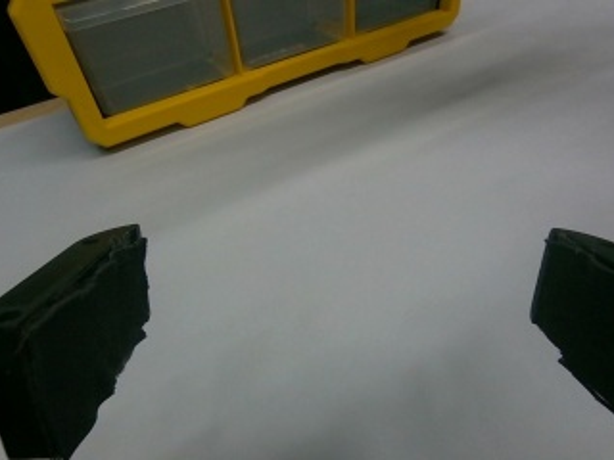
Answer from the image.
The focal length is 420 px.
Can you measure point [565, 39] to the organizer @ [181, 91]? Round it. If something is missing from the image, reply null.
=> 38 centimeters
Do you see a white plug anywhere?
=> no
